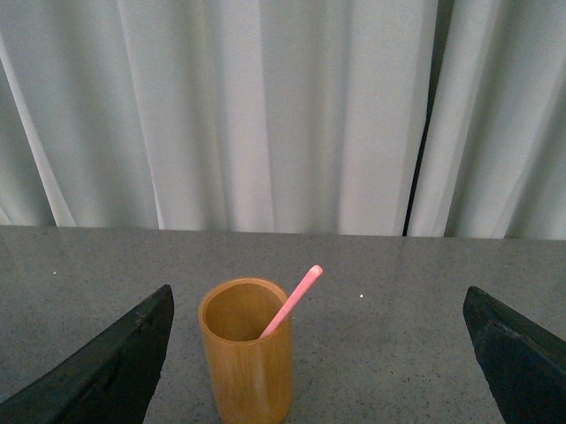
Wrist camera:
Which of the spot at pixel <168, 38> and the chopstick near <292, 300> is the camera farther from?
spot at pixel <168, 38>
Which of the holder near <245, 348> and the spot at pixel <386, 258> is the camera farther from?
spot at pixel <386, 258>
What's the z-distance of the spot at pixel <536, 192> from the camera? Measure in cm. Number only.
62.3
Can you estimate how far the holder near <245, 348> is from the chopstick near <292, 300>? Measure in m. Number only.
0.062
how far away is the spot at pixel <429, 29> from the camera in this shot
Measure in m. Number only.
0.486
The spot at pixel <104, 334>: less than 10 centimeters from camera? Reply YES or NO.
YES
